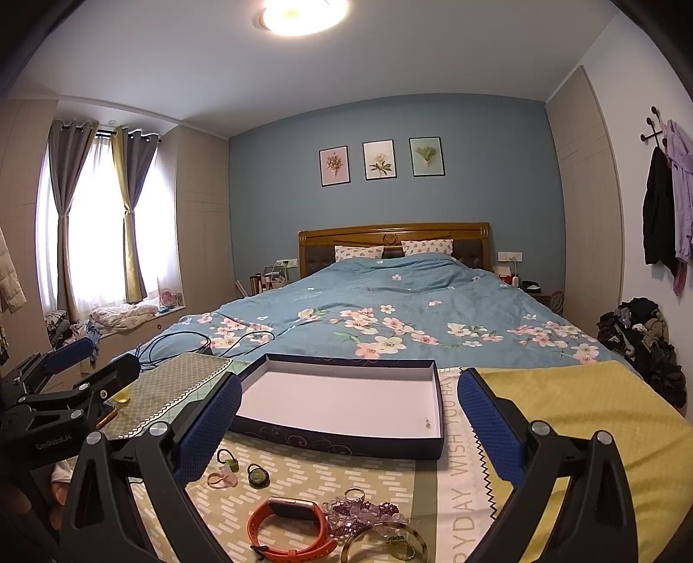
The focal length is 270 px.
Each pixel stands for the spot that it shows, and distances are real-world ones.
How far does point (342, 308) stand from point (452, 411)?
0.730 metres

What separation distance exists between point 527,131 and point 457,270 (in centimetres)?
170.8

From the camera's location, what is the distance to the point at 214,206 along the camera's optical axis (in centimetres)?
257.6

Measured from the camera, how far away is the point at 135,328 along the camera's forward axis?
1.677m

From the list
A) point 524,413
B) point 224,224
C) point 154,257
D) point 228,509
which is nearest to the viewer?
point 228,509

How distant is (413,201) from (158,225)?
255.9 cm

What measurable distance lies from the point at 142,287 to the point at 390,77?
3009 millimetres

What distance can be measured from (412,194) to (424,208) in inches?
6.60

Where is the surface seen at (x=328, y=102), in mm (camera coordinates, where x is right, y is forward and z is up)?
(-194, 2168, 2013)

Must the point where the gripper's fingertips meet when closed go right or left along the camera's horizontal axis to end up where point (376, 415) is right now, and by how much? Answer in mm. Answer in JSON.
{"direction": "right", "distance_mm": 36}

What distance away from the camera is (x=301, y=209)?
2586 mm

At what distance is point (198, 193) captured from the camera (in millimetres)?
2334

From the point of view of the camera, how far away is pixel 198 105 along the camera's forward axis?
169.6 cm

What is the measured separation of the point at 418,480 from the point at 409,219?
7.702ft

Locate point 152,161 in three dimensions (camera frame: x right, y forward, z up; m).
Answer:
(-2.090, 1.984, 1.481)

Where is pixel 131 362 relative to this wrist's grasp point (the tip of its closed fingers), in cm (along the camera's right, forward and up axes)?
(-14.2, -0.1, -0.4)

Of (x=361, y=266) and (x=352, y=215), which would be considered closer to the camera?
(x=361, y=266)

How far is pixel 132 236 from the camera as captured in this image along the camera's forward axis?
1869 millimetres

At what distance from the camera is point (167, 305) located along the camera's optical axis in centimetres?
220.3

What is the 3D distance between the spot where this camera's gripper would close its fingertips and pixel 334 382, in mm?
303

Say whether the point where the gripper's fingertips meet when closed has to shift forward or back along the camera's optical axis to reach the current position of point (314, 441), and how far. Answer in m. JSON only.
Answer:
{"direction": "forward", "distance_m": 0.128}

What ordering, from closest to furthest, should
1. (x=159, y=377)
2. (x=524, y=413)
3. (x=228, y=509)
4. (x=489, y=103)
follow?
(x=228, y=509) → (x=524, y=413) → (x=159, y=377) → (x=489, y=103)

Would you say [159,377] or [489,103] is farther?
[489,103]

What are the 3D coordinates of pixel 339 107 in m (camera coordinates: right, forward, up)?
(-0.089, 2.230, 1.997)

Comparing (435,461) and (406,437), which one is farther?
(406,437)

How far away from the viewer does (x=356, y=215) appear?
244.8 centimetres

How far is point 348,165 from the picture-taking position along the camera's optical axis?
235.5 centimetres
